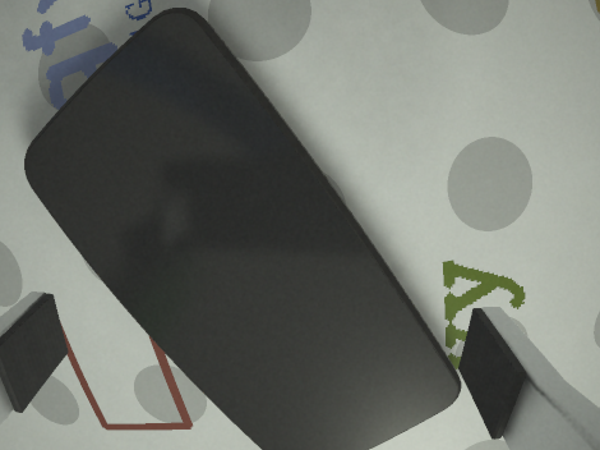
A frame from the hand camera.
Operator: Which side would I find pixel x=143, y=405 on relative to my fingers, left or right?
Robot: left
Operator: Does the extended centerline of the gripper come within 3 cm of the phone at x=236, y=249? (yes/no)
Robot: yes
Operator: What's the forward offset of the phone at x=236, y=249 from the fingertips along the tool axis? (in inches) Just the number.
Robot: 1.1
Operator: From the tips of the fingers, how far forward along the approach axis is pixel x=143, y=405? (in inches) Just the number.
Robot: 1.3
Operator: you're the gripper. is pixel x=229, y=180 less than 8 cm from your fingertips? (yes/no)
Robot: yes
